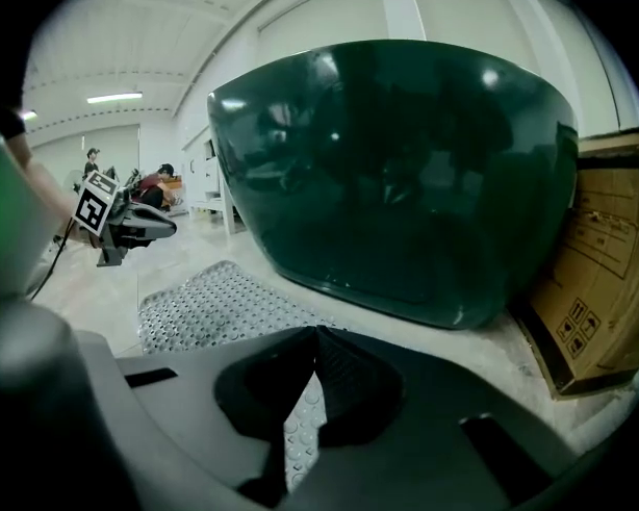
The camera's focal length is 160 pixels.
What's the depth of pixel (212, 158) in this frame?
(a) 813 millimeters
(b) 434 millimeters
a

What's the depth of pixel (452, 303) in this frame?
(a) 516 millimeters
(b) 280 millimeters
b

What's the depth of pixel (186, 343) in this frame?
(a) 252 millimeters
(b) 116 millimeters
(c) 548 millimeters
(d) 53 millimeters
a

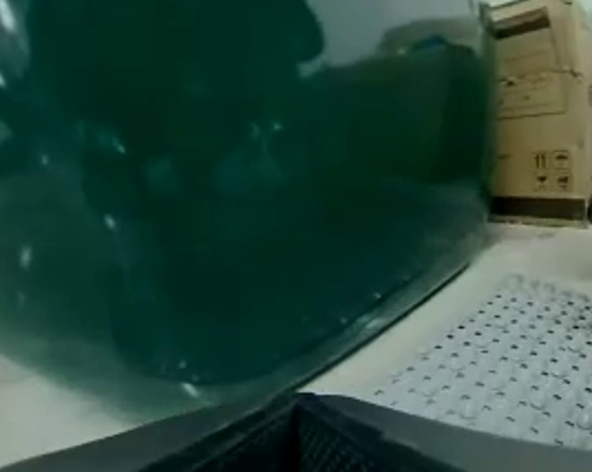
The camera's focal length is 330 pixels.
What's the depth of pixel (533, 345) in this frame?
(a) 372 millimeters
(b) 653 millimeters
a

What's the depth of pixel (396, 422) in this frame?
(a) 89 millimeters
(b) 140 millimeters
a

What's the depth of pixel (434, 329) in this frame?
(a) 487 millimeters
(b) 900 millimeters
a

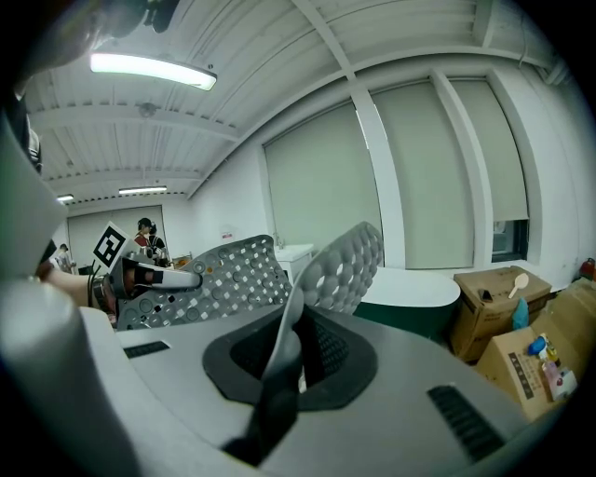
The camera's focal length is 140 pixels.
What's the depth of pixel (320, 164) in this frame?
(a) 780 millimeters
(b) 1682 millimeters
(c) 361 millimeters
b

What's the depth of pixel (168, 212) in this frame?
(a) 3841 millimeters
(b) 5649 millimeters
a

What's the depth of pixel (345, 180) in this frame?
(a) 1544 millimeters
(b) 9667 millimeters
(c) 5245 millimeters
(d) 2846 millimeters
a

